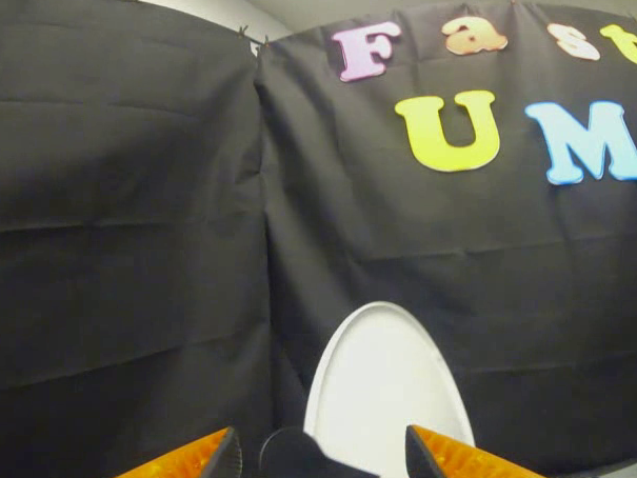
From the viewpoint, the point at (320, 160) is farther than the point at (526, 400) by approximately 13 inches.
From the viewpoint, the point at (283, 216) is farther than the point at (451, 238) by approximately 7 inches.
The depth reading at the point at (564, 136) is 32 inches.
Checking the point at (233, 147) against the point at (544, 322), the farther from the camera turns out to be the point at (233, 147).
